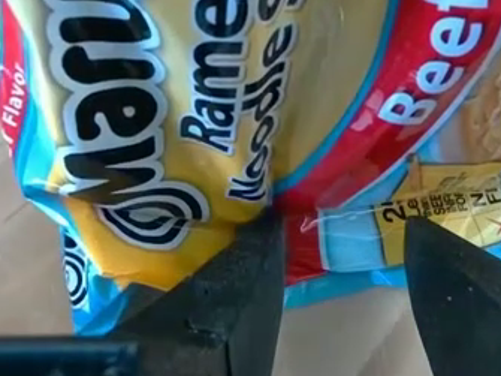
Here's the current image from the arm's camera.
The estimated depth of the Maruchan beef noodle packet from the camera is 7.2 cm.
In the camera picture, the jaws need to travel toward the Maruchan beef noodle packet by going up.
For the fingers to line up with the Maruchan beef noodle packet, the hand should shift 0.7 cm to the left.
